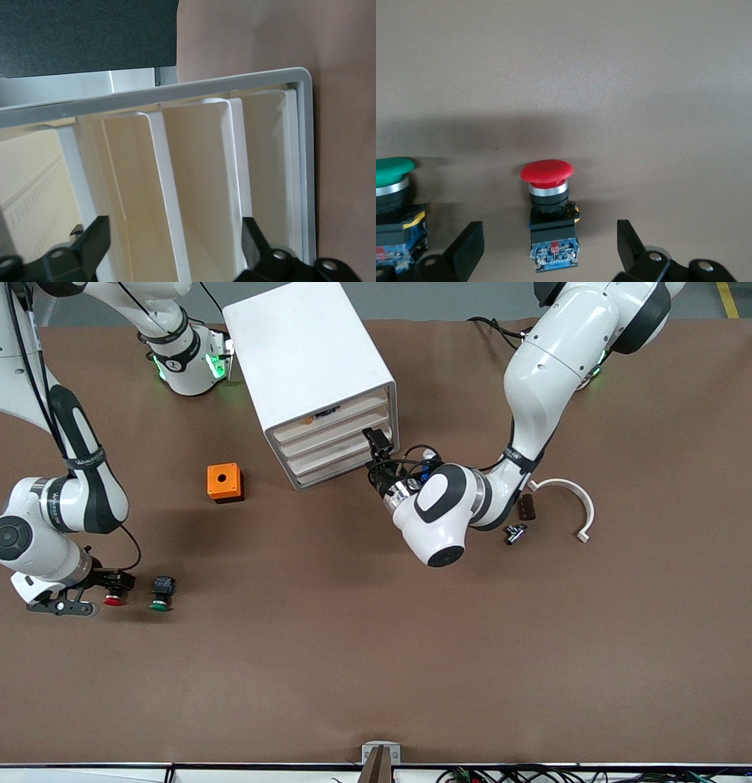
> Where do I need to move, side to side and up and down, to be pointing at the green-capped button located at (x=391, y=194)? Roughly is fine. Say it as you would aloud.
left: eleven centimetres; up: two centimetres
